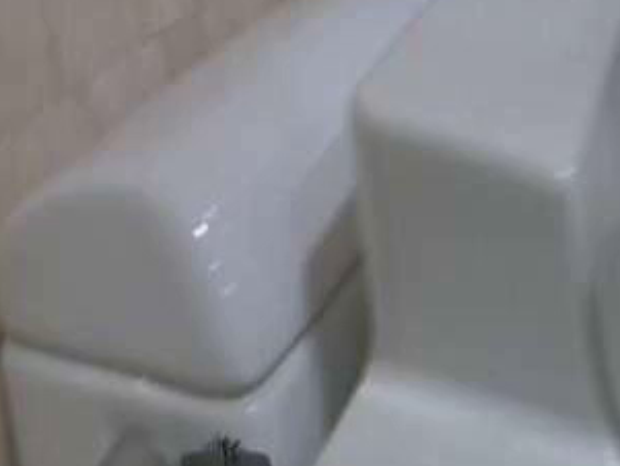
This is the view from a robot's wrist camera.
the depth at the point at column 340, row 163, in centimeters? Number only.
34.8

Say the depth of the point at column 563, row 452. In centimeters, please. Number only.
24.9

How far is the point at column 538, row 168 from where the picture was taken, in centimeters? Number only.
22.7

